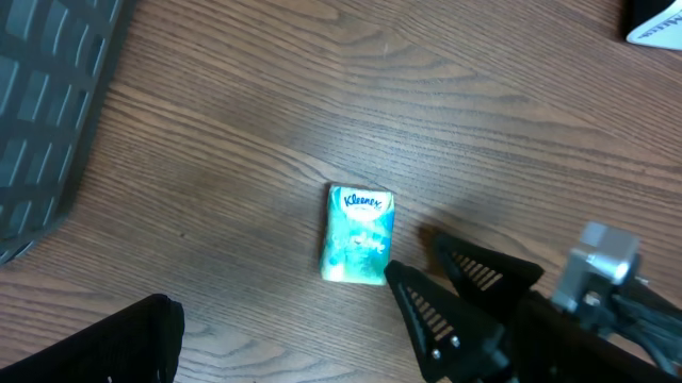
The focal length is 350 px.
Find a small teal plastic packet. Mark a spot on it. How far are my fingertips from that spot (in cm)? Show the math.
Where the fingertips would meet: at (339, 314), depth: about 9.5 cm
Small teal plastic packet: at (360, 209), depth: about 26.9 cm
Forward = object depth - fingertip depth = 26.9 - 9.5 = 17.4 cm
Right of the fingertips: about 1.5 cm
Down from the fingertips: about -2.1 cm
Total distance = sqrt(forward^2 + right^2 + down^2) = sqrt(17.4^2 + 1.5^2 + (-2.1)^2) = 17.6 cm
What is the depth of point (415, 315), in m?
0.23
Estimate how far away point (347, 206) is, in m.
0.27
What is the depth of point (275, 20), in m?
0.28
